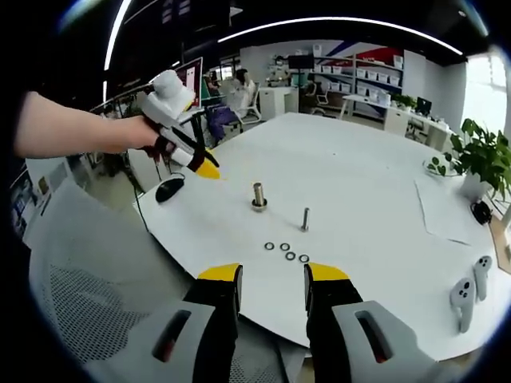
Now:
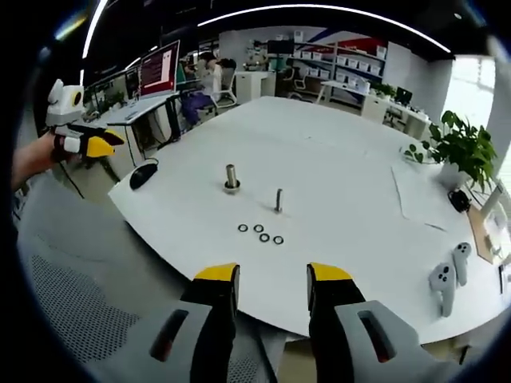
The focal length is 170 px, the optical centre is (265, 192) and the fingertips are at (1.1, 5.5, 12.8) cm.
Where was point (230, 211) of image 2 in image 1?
[256, 229]
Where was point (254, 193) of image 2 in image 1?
[281, 211]
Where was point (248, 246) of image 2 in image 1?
[274, 265]
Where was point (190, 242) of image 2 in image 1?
[216, 259]
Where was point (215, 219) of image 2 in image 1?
[241, 237]
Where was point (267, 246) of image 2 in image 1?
[293, 264]
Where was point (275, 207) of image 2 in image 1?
[302, 226]
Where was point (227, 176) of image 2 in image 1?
[255, 195]
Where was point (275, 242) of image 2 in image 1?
[301, 260]
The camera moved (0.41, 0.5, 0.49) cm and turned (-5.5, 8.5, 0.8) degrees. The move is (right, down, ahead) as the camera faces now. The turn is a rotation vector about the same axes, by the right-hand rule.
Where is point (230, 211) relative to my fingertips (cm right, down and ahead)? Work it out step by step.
In image 1: (256, 229)
Lens distortion: small
With the camera's turn undone = (256, 229) rotated by (5.5, -8.5, -0.8) degrees = (231, 213)
Shift in y = 213 − 211 = 2 px, too small to triangulate
Estimated depth ≈ 34.4 cm
Right of the camera ≈ -7.2 cm
Down from the camera ≈ 4.0 cm
From the fingertips = (right, down, depth) − fingertips = (-7.2, 4.0, 34.4) − (1.1, 5.5, 12.8) = (-8.3, -1.5, 21.6) cm
Between the fingers? no
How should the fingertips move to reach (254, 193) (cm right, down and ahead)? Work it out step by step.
In image 1: (281, 211)
Lens distortion: small
With the camera's turn undone = (281, 211) rotated by (5.5, -8.5, -0.8) degrees = (256, 194)
Shift in x = 256 − 254 = 2 px, too small to triangulate
Estimated depth ≈ 38.4 cm
Right of the camera = (x − centre x) × depth ÷ focal length = (254 − 265) × 38.4 ÷ 170 = -2.5 cm
Down from the camera = (y − centre y) × depth ÷ focal length = (193 − 192) × 38.4 ÷ 170 = 0.2 cm
From the fingertips = (right, down, depth) − fingertips = (-2.5, 0.2, 38.4) − (1.1, 5.5, 12.8) = (-3.6, -5.3, 25.6) cm
Between the fingers? no
